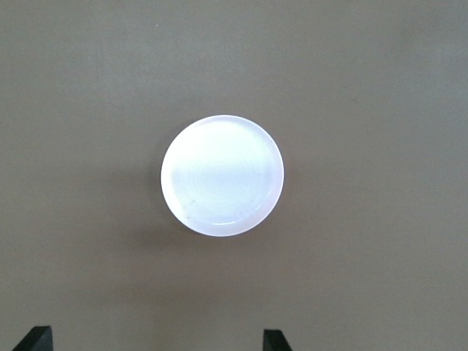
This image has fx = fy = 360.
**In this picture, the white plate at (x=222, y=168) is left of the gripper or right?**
right

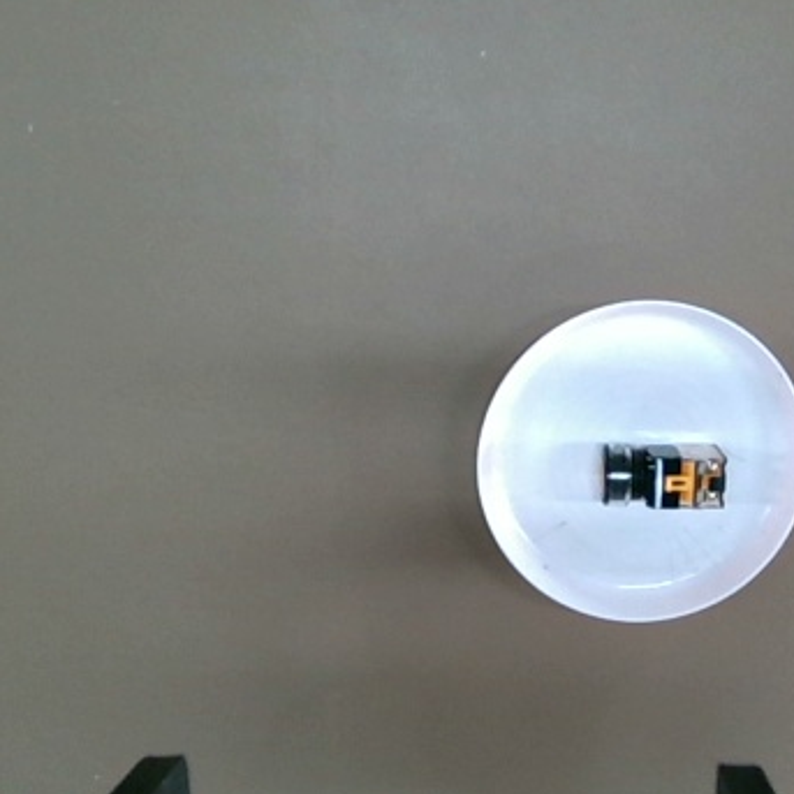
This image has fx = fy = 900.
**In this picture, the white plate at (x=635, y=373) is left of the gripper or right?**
right

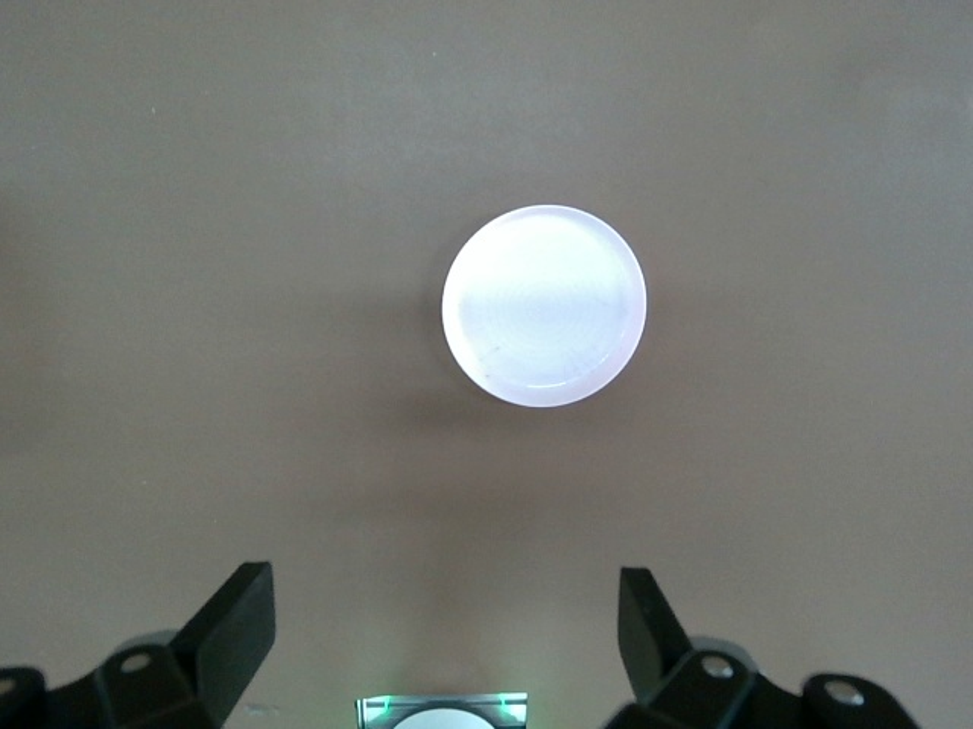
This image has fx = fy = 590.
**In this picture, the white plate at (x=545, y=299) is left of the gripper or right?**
right

